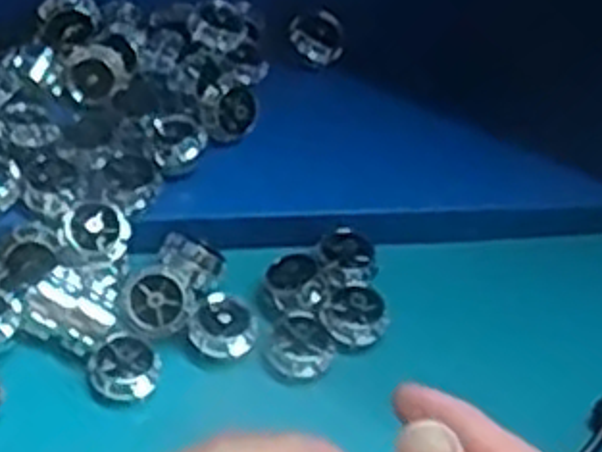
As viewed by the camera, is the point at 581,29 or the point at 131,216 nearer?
the point at 131,216

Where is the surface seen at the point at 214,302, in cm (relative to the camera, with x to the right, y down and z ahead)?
(-3.2, 2.8, 42.6)

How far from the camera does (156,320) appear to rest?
0.42m

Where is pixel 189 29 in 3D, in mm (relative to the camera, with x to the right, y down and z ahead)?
(-47, -82, 486)

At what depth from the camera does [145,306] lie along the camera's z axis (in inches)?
16.36

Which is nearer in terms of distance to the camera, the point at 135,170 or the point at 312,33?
the point at 135,170

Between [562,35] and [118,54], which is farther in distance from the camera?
[562,35]

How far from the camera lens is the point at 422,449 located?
314 millimetres

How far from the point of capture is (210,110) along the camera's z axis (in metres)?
0.47

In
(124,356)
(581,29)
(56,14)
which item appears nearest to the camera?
(124,356)

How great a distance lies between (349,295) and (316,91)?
11.8 cm

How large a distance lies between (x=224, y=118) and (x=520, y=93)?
0.16 m

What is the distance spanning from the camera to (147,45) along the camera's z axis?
490 mm

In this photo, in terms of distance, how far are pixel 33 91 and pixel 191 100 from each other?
2.51 inches

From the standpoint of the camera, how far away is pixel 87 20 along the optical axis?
18.96 inches

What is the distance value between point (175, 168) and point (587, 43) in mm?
211

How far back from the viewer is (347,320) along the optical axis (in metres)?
0.44

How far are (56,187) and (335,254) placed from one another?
0.11m

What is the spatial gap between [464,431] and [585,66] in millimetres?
264

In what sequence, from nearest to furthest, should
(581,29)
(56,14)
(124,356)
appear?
(124,356), (56,14), (581,29)

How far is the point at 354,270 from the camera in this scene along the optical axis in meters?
0.45

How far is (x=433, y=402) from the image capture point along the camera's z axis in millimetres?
344

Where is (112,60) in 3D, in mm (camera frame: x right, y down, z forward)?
(-79, -69, 483)
